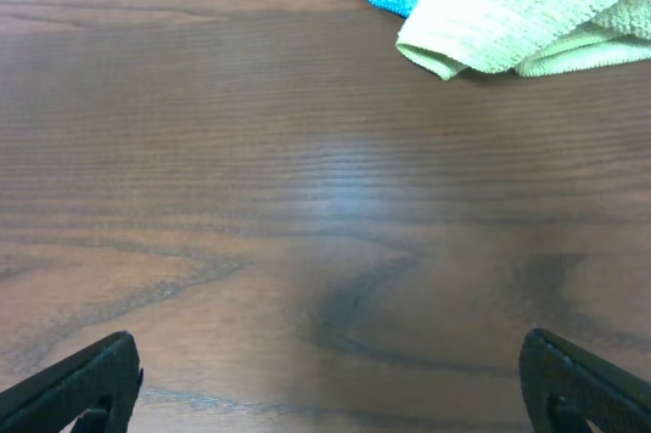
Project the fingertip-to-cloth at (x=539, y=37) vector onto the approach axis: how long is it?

16.1 cm

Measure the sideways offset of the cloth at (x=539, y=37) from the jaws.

right 11.5 cm

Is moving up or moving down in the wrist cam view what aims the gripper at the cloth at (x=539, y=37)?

up

